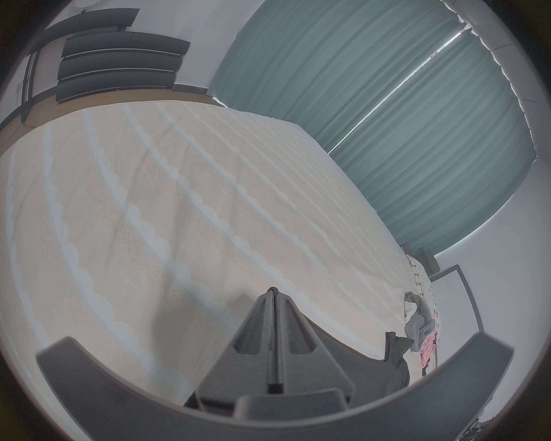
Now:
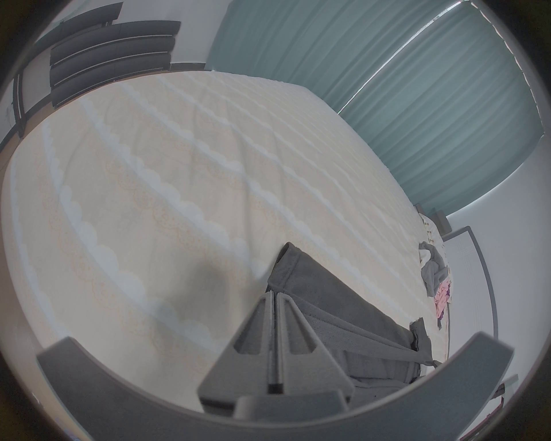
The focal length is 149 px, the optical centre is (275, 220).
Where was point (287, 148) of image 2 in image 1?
[249, 207]
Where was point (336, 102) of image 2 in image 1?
[329, 141]
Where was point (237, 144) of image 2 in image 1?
[178, 209]
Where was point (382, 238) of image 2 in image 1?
[360, 308]
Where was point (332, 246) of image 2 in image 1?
hidden
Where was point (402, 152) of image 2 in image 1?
[392, 193]
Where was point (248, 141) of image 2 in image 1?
[196, 202]
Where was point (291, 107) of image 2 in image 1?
[273, 149]
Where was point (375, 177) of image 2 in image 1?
[361, 226]
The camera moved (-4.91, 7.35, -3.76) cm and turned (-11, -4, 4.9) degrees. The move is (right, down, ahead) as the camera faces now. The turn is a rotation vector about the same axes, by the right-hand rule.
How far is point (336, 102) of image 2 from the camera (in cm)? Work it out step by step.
Same point in image 1: (329, 141)
Lens distortion: too large to triangulate
Estimated depth ≈ 104.0 cm
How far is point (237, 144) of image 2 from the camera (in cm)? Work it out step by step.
Same point in image 1: (178, 209)
Lens distortion: too large to triangulate
Estimated depth ≈ 19.4 cm
